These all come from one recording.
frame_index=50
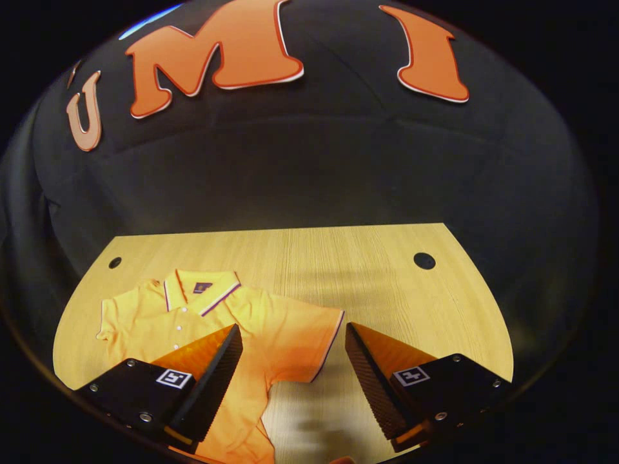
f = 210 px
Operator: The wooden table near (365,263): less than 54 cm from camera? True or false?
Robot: true
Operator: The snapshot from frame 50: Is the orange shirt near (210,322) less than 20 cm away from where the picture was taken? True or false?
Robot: false
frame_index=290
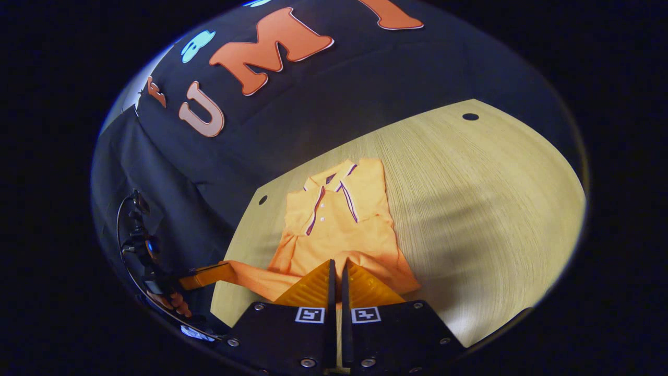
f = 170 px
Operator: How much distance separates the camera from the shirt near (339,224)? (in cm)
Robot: 32.0
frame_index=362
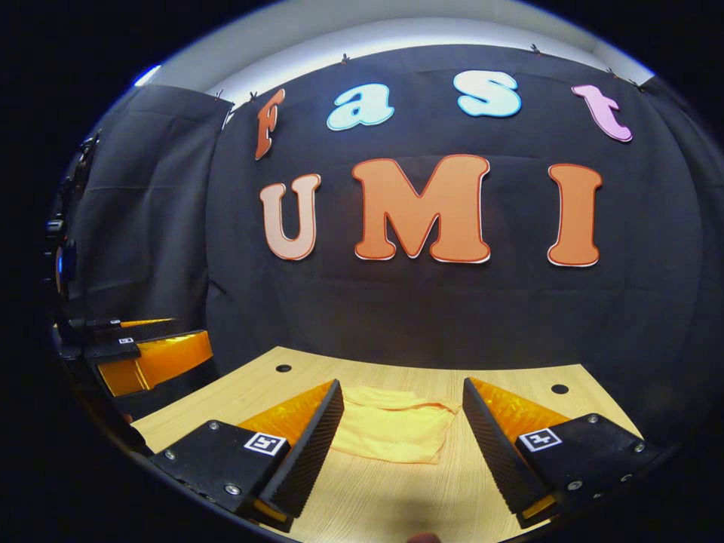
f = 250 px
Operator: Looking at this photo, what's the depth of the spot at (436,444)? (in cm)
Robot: 32.3
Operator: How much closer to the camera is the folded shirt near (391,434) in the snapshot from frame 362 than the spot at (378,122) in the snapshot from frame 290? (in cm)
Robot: 14.9
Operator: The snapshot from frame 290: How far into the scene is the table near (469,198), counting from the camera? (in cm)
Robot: 20.5
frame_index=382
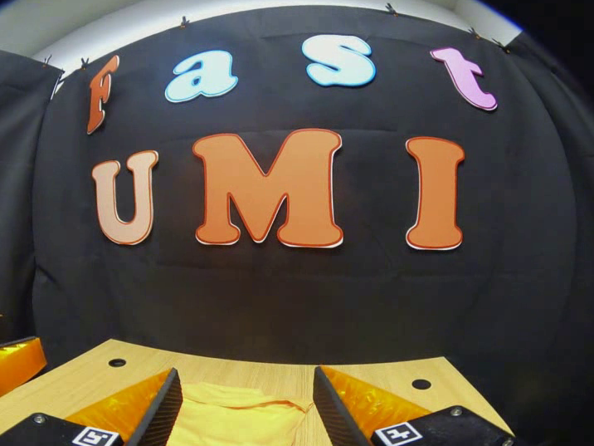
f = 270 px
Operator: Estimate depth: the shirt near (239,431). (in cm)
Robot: 32.6
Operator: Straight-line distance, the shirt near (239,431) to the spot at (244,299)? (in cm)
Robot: 36.9
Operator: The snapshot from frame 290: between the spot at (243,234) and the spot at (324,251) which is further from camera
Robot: spot at (243,234)
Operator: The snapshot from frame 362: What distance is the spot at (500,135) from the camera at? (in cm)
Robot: 43.8
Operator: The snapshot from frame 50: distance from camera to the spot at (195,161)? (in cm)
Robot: 35.9
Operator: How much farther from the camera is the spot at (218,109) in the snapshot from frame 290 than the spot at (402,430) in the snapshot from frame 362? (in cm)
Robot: 6.6
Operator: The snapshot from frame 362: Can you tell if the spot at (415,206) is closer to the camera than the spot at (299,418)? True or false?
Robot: false
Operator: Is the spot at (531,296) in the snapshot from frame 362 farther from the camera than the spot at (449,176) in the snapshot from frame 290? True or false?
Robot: true
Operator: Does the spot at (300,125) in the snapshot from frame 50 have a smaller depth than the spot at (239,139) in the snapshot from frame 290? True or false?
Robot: true
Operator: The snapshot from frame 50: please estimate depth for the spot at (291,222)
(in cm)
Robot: 50.2
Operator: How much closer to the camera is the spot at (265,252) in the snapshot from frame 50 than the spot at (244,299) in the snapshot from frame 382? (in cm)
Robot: 17.9
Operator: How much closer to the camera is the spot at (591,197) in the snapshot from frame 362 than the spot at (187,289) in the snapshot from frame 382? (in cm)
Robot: 27.7
